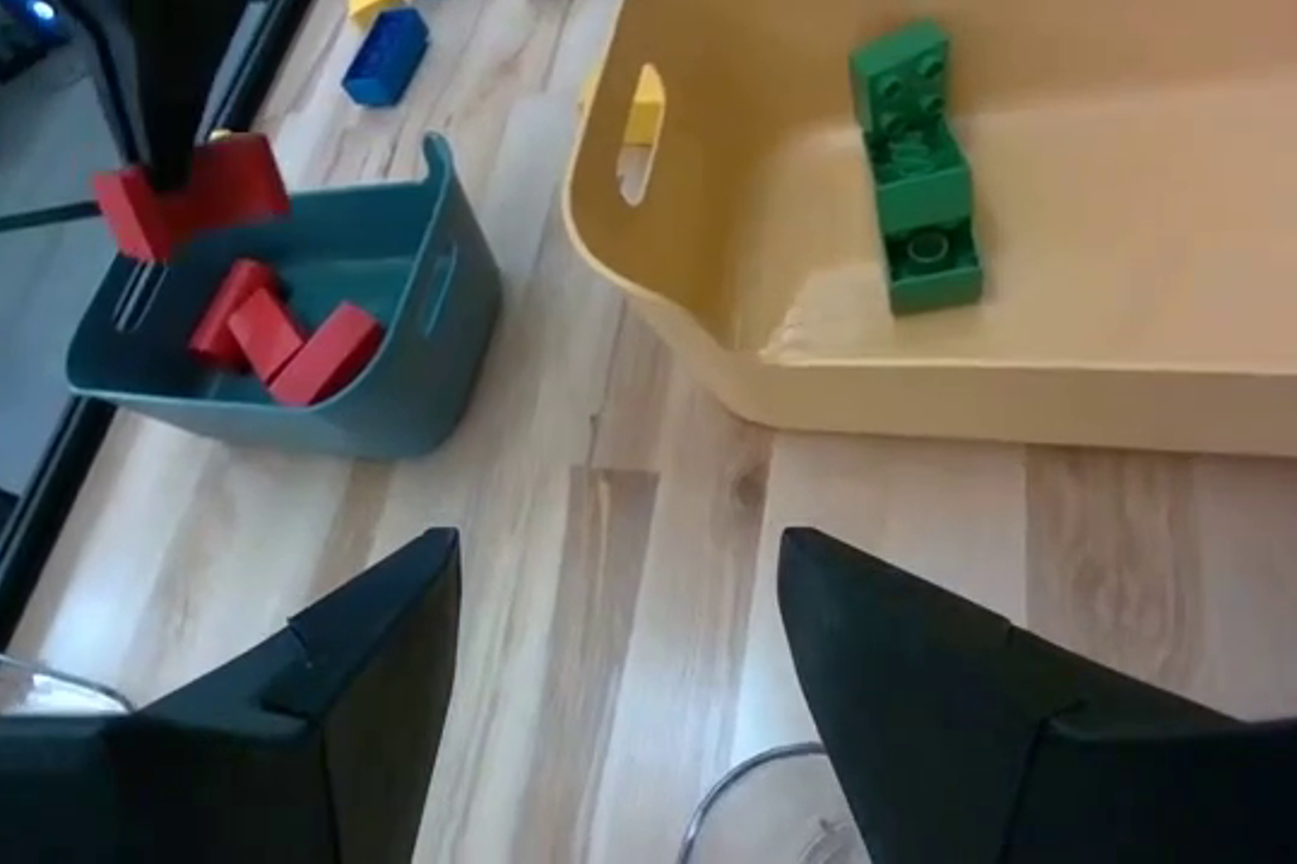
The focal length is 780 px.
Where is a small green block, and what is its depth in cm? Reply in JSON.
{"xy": [932, 253], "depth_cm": 29.2}
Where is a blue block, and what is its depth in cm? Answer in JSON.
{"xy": [386, 61], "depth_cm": 49.8}
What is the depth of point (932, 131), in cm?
30.2
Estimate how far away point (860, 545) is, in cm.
27.9
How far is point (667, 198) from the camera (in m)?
0.301
